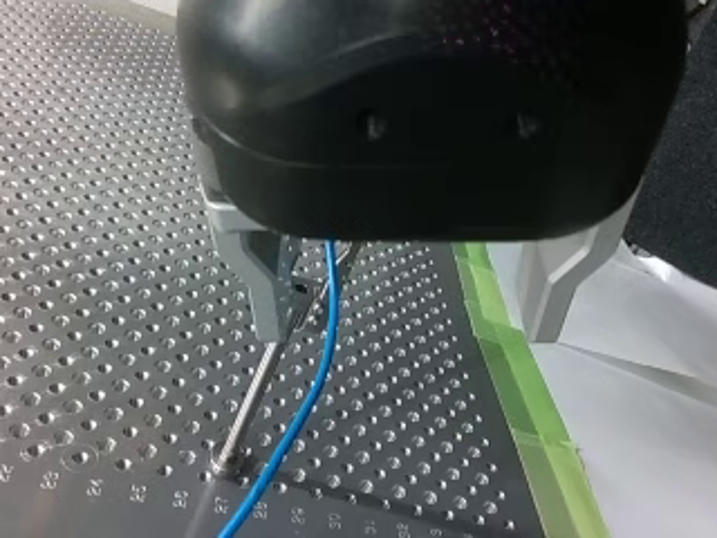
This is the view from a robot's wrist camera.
What is the depth value of the spot at (464,377), in cm? Number only. 49.4
Tell me the distance from the viewpoint to the spot at (61,110). Answer in cm. Number only. 56.7
Is the spot at (86,119) more remote from the camera than the spot at (243,391)? Yes
Estimate the real-world distance between the spot at (464,377) and the spot at (86,119). Answer in cm. Number only. 37.4
camera to the spot at (666,317) longer than camera to the spot at (326,512)? Yes
